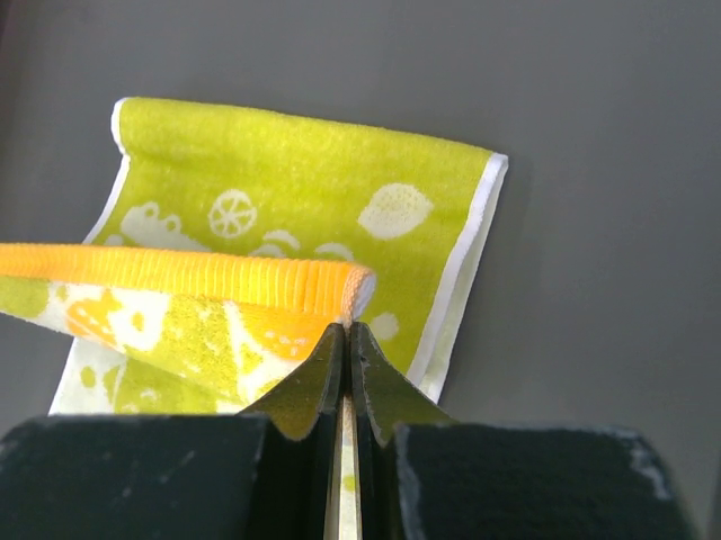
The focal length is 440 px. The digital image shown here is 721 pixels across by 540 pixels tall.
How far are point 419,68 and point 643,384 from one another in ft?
0.61

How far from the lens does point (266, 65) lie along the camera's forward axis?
10.69 inches

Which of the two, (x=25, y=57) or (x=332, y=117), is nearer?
(x=332, y=117)

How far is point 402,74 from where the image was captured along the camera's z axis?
9.42 inches

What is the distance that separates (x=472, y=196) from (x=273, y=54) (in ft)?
0.52

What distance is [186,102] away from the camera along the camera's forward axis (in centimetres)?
27.5

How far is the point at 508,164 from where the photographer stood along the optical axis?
21.4 cm

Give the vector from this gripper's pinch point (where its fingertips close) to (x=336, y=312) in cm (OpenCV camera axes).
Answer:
(-0.4, -0.7, 0.1)

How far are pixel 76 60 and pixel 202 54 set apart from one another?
0.405 ft

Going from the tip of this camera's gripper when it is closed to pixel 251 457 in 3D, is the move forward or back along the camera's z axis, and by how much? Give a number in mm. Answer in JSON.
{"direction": "back", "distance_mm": 117}

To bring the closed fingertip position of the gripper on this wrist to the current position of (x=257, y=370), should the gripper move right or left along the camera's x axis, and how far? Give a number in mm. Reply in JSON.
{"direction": "left", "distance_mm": 35}

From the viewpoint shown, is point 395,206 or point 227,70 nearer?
point 395,206

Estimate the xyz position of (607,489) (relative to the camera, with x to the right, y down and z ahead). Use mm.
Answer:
(17, 15, 30)

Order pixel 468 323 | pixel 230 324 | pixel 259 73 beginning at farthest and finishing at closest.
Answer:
pixel 259 73, pixel 468 323, pixel 230 324

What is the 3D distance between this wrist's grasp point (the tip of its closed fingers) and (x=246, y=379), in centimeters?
4.8

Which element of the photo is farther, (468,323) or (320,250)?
(320,250)

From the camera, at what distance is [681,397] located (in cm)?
17.8

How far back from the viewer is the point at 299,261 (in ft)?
0.53

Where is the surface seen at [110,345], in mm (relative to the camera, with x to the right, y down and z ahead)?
(-116, 34, 204)

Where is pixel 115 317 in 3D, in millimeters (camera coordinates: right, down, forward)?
(-107, 19, 191)

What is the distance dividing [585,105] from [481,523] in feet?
0.73

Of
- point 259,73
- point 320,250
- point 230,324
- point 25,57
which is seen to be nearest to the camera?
point 230,324

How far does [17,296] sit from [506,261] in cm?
23.7

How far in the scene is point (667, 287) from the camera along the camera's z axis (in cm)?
18.4

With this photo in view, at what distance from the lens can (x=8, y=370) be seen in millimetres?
315

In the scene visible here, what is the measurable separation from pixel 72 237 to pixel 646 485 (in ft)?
1.19

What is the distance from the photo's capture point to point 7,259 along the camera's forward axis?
0.21 metres
